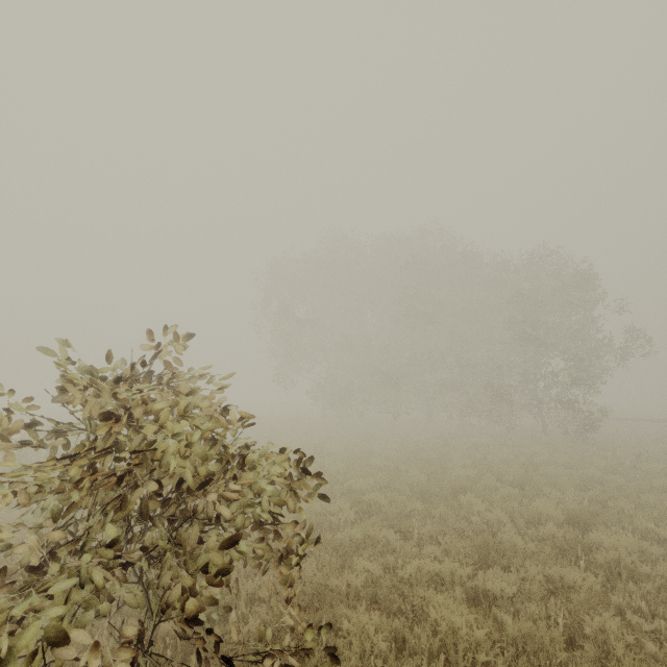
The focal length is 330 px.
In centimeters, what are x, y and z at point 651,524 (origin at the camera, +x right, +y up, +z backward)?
(659, -396, -690)

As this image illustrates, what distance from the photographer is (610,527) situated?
7613mm

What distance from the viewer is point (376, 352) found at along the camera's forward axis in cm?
2934

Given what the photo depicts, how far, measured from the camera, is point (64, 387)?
2719 millimetres

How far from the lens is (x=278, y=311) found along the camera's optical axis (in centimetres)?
2706

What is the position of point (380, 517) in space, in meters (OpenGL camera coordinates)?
(1.08, -4.19, -7.61)

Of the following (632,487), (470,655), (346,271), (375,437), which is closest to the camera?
(470,655)

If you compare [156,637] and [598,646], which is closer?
[598,646]

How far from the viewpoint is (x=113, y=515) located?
270cm

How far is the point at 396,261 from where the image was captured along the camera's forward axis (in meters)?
27.8

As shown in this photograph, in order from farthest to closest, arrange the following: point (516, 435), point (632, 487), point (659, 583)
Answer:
point (516, 435)
point (632, 487)
point (659, 583)

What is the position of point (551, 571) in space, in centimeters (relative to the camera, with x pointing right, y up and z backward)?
(356, -389, -544)

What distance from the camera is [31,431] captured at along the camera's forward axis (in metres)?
3.37

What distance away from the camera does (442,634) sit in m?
4.01

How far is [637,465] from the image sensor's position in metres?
13.0

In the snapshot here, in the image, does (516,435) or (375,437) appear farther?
(516,435)

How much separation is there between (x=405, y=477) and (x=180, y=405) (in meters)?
9.94

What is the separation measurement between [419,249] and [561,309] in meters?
11.5

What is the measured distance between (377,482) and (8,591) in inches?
391

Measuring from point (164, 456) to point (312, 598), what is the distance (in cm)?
439

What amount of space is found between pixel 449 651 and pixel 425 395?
22.7 metres

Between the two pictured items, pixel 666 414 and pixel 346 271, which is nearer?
pixel 346 271
